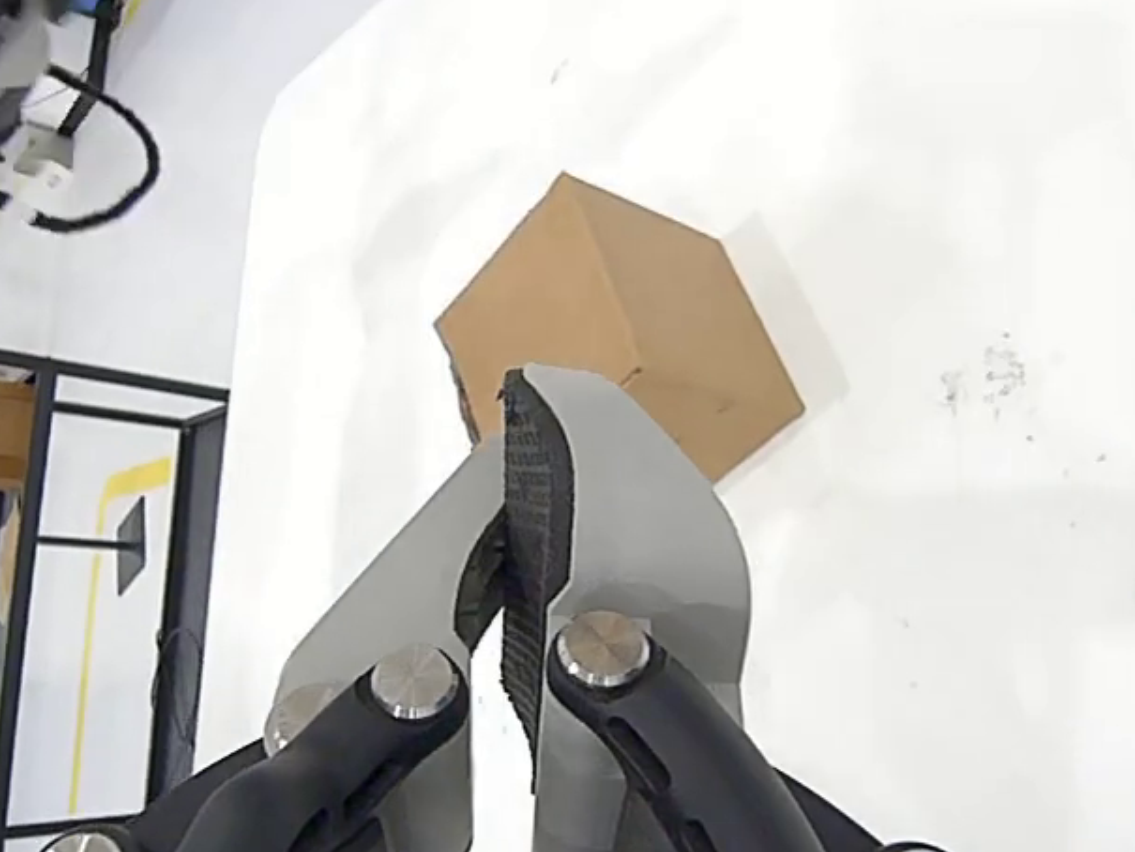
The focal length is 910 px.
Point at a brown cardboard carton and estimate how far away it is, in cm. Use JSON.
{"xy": [603, 286], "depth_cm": 27.9}
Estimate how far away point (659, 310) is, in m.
0.285
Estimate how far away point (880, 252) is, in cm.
28.5
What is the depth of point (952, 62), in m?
0.273
